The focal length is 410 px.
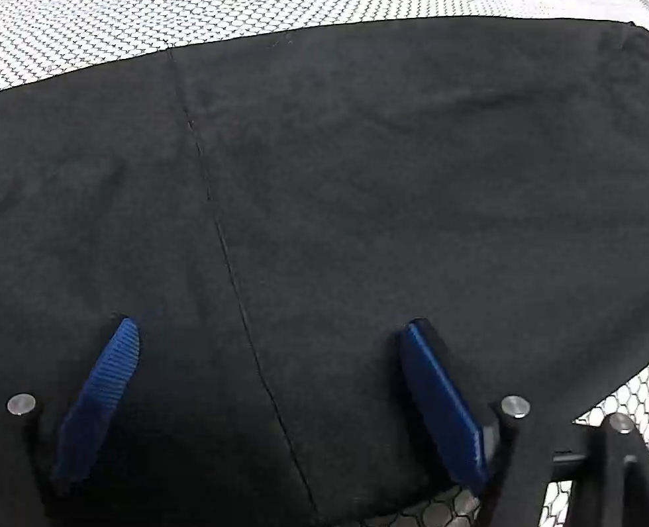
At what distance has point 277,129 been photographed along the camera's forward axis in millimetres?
188

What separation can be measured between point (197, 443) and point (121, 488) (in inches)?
1.18

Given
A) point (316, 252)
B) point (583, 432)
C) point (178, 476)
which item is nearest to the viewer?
point (583, 432)

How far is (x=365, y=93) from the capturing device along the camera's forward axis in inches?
8.31

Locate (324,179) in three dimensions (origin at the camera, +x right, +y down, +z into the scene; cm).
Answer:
(0.0, -3.7, 17.6)

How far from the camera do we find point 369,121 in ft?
0.655

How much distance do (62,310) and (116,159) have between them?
0.253ft

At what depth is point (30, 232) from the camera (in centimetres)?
14.5

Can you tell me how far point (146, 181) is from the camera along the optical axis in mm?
163

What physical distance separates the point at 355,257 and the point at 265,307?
0.131ft

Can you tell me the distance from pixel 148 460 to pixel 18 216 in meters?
0.123

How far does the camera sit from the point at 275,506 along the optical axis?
0.113 meters

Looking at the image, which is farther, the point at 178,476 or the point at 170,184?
the point at 170,184

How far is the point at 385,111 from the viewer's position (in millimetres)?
206

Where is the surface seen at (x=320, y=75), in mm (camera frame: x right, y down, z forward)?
(0, -105, 214)

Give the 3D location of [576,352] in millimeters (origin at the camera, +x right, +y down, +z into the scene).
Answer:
(112, 41, 154)

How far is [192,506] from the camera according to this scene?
108 mm

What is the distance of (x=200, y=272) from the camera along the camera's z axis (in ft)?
0.477

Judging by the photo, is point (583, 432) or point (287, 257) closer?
point (583, 432)

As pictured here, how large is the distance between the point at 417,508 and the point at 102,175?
0.604ft

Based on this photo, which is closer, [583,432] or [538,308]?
[583,432]

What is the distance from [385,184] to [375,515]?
134 millimetres

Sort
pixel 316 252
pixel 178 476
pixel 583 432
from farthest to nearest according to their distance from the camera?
pixel 316 252
pixel 178 476
pixel 583 432
